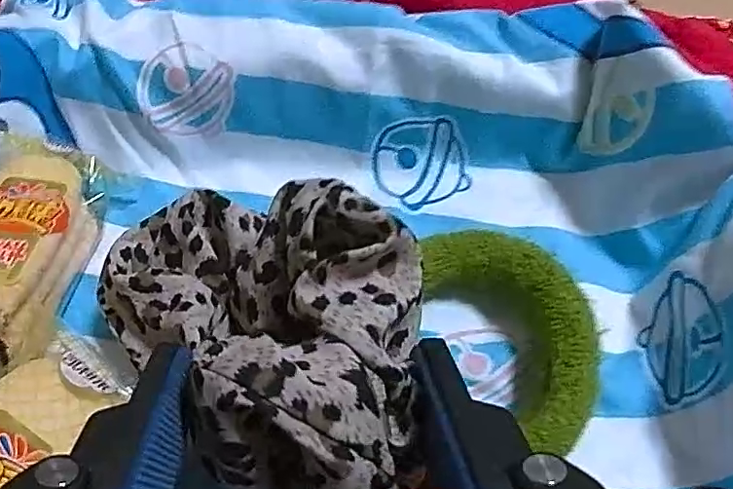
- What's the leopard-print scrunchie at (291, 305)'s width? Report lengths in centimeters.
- 5.6 cm or so.
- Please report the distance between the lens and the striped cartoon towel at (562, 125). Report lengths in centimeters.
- I'd say 19.3 cm.
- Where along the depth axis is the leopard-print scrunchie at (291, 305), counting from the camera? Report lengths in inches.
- The leopard-print scrunchie at (291, 305) sits about 4.8 in away.
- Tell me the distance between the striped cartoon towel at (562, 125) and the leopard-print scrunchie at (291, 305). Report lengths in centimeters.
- About 12.6 cm.
